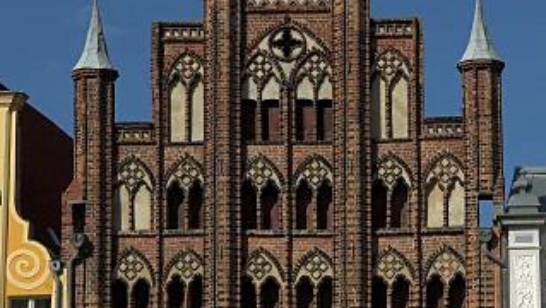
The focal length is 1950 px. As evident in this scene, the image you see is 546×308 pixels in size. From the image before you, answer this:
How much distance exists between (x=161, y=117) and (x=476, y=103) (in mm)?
7879

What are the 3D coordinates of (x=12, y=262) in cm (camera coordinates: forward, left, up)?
(4866, 649, -271)

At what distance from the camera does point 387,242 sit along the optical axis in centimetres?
4767

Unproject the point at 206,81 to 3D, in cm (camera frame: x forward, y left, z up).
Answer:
(4901, 168, 183)

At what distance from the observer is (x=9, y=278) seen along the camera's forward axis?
48.6 meters

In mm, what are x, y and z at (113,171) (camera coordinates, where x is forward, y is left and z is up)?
(48661, 3972, -448)

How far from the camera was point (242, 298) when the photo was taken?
157ft

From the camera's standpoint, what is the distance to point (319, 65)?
49080mm

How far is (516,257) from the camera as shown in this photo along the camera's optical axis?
1829 inches

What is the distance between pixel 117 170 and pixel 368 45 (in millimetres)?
7024

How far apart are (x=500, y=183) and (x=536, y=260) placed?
6.88 feet

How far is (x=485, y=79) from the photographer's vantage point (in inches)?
1881

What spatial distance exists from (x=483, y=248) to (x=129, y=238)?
8761mm

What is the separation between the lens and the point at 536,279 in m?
46.3

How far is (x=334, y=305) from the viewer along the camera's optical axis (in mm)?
47468

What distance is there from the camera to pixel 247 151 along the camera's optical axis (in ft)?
160

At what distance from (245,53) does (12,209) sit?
7.03 m

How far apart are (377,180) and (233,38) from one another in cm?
512
